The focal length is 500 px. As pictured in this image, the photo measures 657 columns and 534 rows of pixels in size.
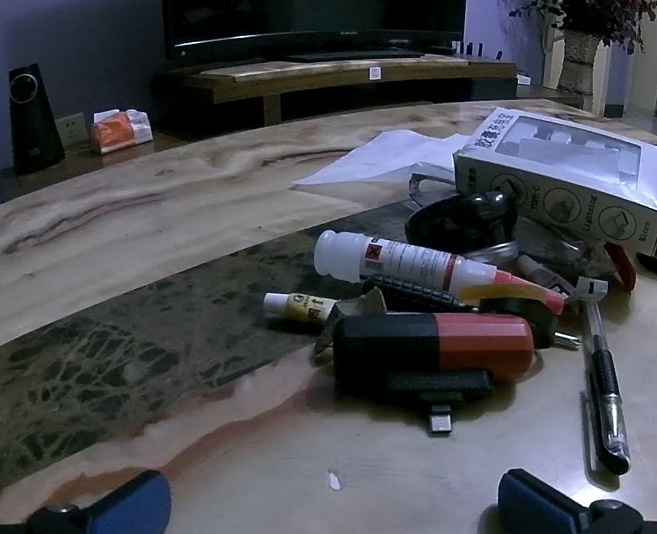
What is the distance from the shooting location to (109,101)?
1.279 m

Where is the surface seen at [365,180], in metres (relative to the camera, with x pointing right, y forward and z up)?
(0.030, 0.410, 0.071)

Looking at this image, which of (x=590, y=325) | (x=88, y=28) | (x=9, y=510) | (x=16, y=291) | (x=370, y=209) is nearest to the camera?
(x=9, y=510)

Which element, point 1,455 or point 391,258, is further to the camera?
point 391,258

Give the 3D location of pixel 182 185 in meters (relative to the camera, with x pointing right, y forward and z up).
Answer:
(-0.124, 0.418, 0.073)

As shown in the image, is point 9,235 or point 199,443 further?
point 9,235

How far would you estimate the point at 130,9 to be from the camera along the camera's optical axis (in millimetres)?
1210

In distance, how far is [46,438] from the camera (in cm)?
16.7

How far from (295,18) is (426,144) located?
0.945 meters

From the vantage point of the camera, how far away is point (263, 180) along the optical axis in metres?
0.416

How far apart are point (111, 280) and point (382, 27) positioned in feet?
4.665

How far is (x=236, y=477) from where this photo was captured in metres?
0.154

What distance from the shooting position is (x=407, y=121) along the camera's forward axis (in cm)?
62.6

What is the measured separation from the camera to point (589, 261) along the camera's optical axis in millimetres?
256

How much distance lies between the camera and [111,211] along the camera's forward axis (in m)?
0.376

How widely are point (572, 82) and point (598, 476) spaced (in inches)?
97.83

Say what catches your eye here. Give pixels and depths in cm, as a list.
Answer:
- worktop (76, 243): 32.8 cm

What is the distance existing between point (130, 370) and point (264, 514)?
97 mm
